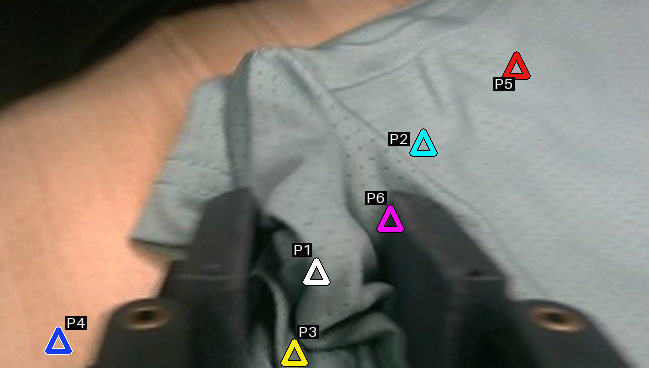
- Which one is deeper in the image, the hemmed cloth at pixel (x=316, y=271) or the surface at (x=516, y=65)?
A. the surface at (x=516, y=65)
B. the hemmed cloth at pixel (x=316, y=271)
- A
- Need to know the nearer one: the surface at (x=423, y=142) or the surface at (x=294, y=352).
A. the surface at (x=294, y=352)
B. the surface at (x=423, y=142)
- A
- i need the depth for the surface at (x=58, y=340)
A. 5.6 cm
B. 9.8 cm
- B
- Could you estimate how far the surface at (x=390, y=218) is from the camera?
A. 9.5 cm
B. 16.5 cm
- A
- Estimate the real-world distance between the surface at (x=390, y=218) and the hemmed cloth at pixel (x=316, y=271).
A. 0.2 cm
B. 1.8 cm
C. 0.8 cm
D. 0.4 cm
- B
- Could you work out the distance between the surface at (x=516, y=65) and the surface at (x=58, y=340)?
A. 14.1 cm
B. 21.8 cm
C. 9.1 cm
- A
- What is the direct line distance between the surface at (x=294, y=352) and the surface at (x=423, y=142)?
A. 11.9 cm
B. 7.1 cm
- B
